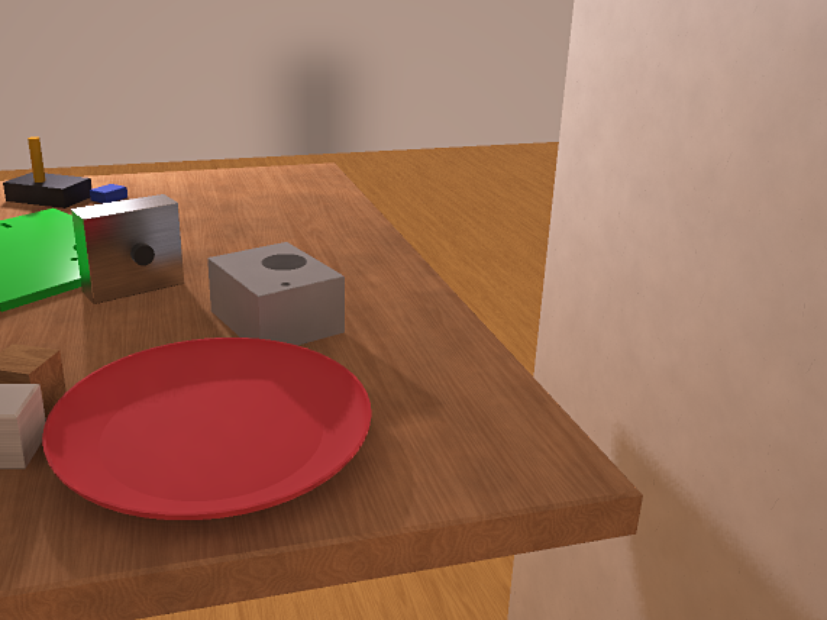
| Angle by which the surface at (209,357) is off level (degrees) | 24 deg |
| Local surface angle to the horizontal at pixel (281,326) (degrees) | 90 deg |
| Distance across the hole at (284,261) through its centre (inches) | 1.4 inches |
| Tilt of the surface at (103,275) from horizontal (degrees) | 90 deg |
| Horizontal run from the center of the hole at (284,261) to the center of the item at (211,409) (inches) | 6.7 inches |
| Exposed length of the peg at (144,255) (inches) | 0.3 inches |
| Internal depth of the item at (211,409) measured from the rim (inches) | 0.6 inches |
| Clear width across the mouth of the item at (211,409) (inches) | 7.3 inches |
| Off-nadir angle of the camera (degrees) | 65 deg |
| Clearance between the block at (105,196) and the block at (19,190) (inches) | 0.4 inches |
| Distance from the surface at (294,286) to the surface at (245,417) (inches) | 4.6 inches |
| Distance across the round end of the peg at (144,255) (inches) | 0.7 inches |
